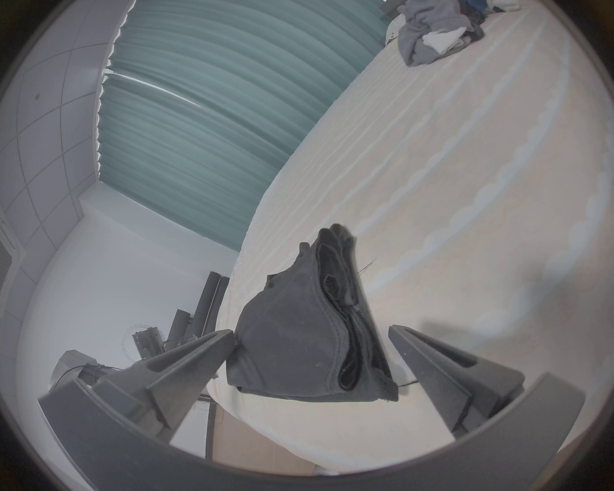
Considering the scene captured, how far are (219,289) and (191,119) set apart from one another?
6.538ft

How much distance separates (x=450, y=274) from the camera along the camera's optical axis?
0.10m

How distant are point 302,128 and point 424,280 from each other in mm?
1627

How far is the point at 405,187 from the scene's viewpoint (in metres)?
0.17

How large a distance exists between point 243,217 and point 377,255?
6.989 ft

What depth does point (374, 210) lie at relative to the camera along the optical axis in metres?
0.20

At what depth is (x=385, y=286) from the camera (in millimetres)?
143

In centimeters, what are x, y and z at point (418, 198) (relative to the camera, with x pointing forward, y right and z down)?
(15.0, 11.2, -4.7)

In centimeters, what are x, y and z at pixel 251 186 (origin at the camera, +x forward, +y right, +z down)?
(177.1, -61.6, -64.4)

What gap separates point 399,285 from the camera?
13.1 centimetres

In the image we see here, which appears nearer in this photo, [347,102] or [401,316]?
[401,316]

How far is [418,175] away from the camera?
0.520 feet

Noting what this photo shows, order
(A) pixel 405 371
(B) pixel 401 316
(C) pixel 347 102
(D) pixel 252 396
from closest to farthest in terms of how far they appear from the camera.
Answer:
1. (A) pixel 405 371
2. (B) pixel 401 316
3. (D) pixel 252 396
4. (C) pixel 347 102

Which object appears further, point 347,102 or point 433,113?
point 347,102

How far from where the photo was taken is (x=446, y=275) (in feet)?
0.33

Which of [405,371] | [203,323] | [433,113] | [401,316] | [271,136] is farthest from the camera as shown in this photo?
[203,323]

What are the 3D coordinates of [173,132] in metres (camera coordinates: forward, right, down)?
(1.245, -1.348, -1.149)

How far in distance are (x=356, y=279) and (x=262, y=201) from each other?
121.2 cm

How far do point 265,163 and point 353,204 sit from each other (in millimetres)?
1615

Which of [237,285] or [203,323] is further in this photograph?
[203,323]

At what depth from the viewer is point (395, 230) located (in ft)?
0.52

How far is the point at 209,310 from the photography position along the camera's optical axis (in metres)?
1.86

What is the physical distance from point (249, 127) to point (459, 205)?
1715 millimetres
